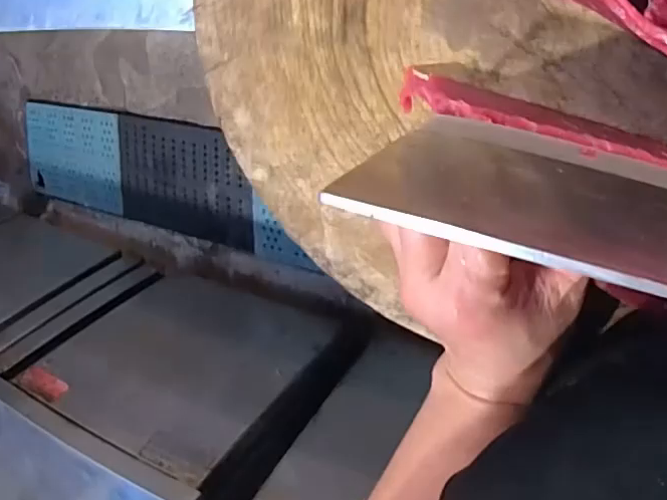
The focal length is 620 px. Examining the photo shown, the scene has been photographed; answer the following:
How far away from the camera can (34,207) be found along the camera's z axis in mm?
1950

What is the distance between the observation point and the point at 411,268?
0.244 metres

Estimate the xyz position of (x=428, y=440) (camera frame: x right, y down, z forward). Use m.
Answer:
(0.044, 0.095, 0.298)

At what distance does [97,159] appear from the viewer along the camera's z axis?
1.743 m

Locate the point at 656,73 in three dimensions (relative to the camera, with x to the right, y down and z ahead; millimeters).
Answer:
(134, -78, 232)

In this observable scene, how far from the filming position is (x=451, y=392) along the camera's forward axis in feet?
0.956

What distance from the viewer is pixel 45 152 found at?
1.847m

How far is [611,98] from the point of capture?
24.6 centimetres

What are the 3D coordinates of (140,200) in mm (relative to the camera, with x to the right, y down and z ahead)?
(-571, -139, 1737)

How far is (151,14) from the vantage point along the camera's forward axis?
47.2 cm

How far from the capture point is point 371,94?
0.993 ft

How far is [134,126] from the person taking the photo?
1637 mm
